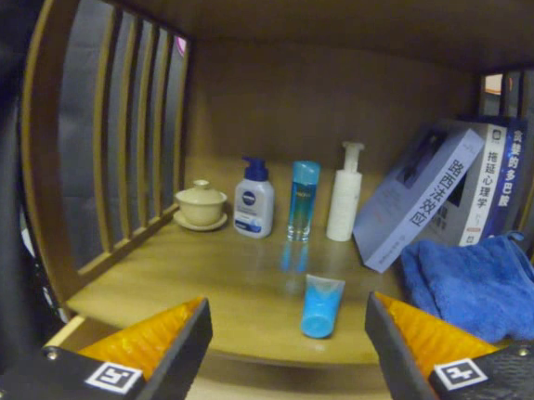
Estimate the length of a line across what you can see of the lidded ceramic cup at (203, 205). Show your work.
True size ~ 7.6 cm
Opposite edges: (177, 205), (225, 205)
Size in pixels = 225 - 177 = 48 px
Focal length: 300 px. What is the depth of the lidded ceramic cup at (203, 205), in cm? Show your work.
Distance from the camera = focal length * true size / size in pixels = 300 * 7.6 / 48 = 47.5 cm
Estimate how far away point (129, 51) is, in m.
0.30
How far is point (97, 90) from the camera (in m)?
0.26
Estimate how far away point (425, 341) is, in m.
0.10
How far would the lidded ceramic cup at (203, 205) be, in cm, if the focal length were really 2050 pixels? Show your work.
Distance from the camera = focal length * true size / size in pixels = 2050 * 7.6 / 48 = 324.6 cm
